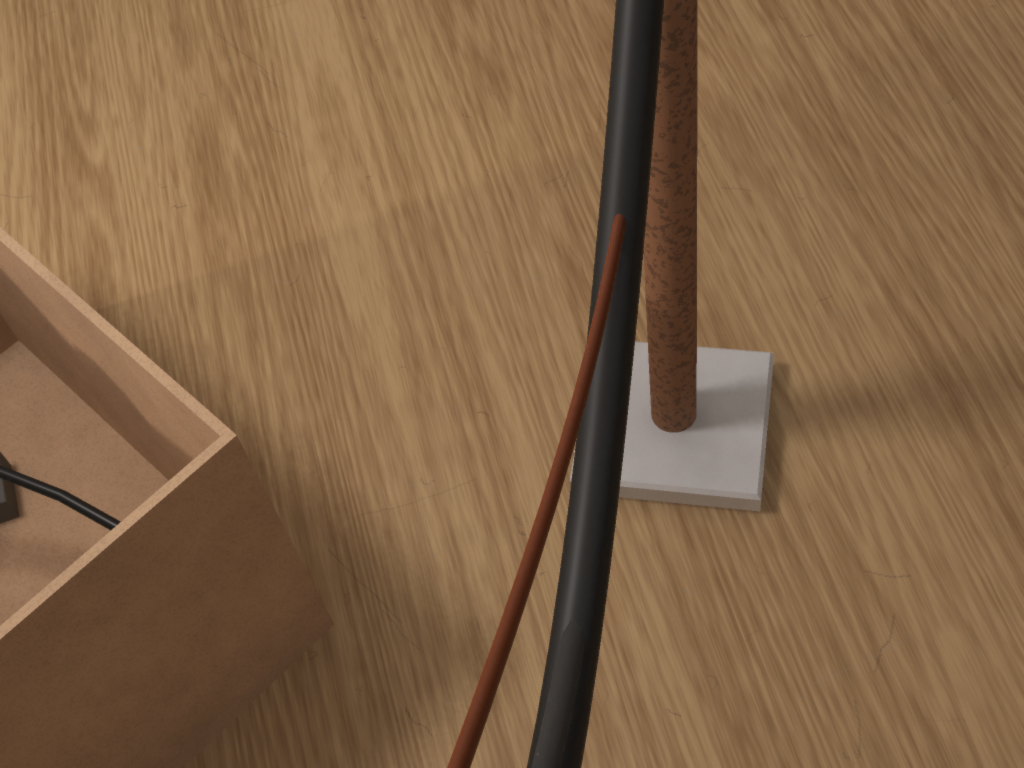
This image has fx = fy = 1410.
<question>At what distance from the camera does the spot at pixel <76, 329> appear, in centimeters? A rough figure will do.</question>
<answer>60 centimeters</answer>
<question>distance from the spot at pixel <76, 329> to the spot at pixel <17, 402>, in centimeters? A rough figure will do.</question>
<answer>17 centimeters</answer>
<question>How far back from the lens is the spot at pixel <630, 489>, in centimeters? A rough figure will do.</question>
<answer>67 centimeters</answer>
